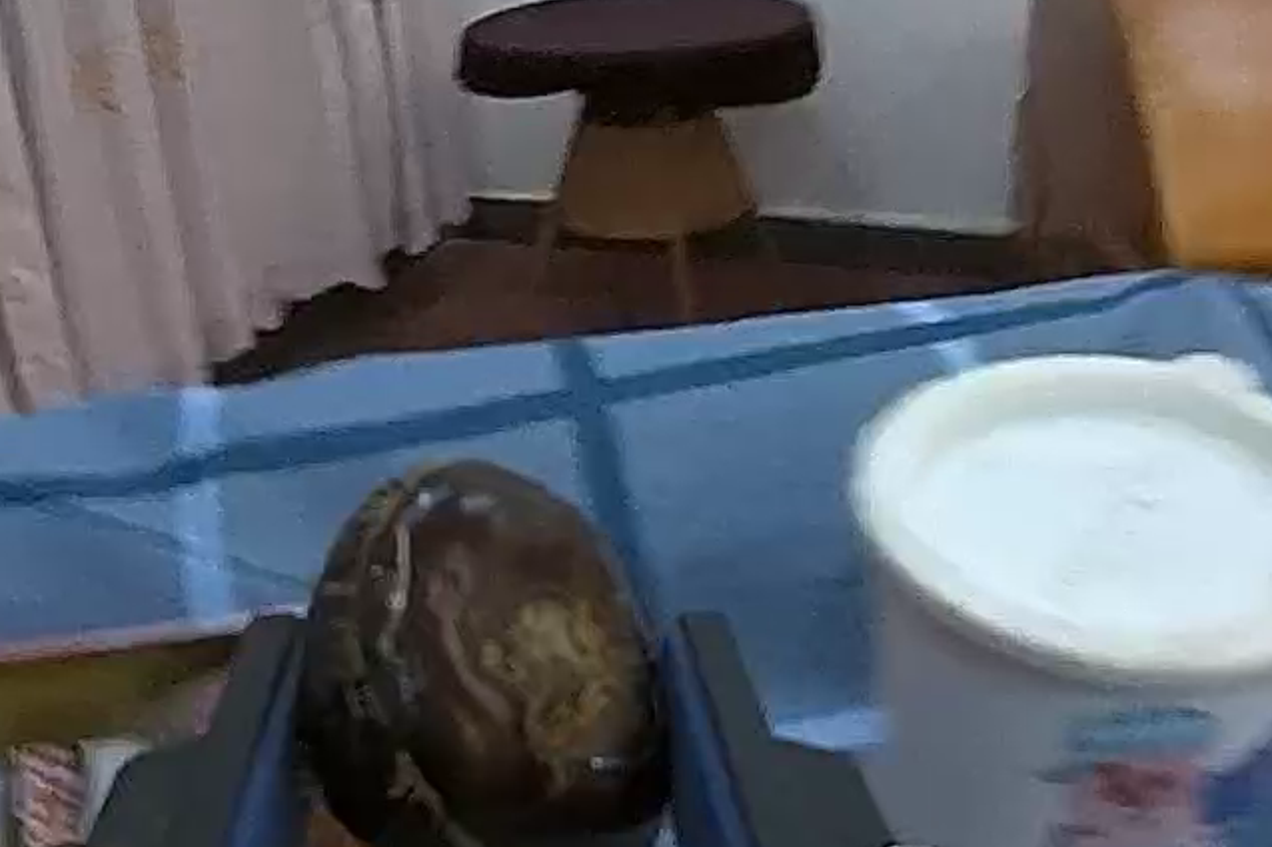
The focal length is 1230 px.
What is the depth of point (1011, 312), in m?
0.334
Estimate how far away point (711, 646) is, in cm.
10.9
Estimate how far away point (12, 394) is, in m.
1.562
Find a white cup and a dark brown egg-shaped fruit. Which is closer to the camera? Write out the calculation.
White cup: at (1105, 634), depth ≈ 15.8 cm
Dark brown egg-shaped fruit: at (488, 676), depth ≈ 10.2 cm
Depths: 10.2 < 15.8
Closer to the camera: dark brown egg-shaped fruit
